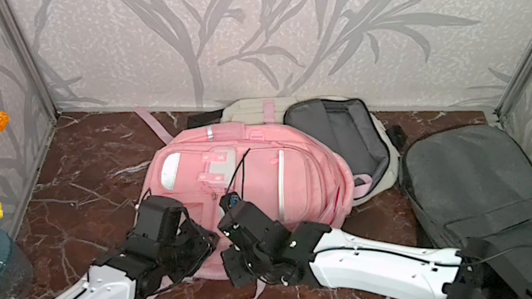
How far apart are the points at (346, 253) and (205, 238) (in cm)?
27.8
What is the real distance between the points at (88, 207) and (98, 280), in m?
0.503
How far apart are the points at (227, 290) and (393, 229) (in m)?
0.378
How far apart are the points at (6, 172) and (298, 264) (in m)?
0.780
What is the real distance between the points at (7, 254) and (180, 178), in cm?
35.4
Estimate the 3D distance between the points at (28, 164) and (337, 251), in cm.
88.5
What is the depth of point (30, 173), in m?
1.165
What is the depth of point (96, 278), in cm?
59.0
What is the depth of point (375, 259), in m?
0.561
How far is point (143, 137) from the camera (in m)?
1.177
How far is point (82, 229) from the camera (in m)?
1.015
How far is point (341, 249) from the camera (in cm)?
59.0
